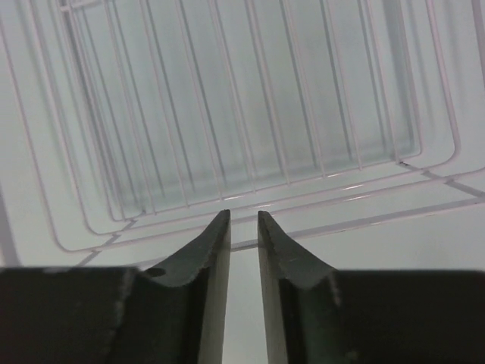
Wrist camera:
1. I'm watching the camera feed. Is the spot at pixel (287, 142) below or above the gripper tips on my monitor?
The spot at pixel (287, 142) appears above the gripper tips in the camera image.
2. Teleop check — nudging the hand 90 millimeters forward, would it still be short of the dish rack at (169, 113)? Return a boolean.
True
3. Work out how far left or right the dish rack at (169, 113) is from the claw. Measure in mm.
About 67 millimeters left, I think.
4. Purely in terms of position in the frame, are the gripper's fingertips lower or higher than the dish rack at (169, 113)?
The gripper's fingertips are lower in the frame.
